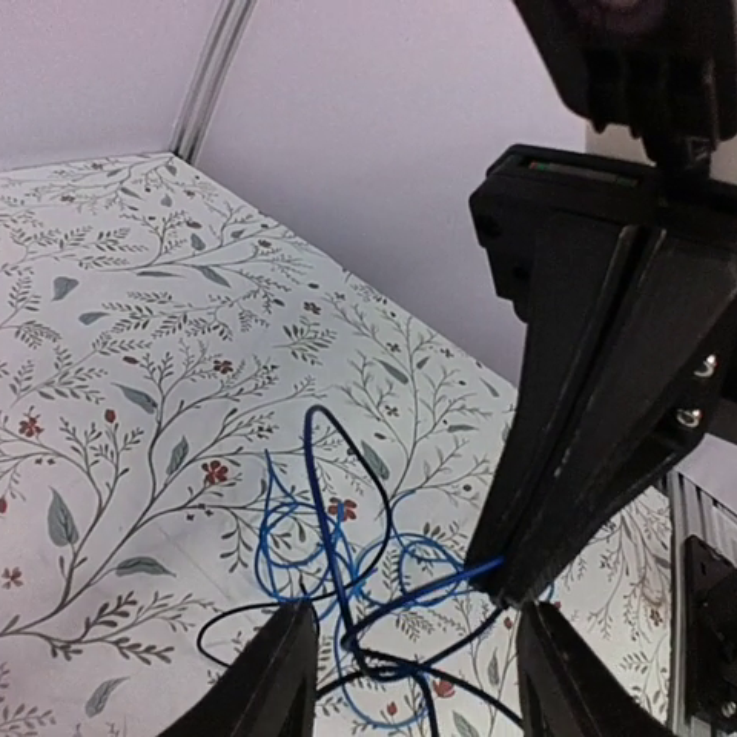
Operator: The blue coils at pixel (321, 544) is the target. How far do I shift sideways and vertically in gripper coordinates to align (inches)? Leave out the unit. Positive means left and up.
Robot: (2.0, -4.5)
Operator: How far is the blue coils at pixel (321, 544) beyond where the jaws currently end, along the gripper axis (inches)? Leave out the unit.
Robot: 5.3
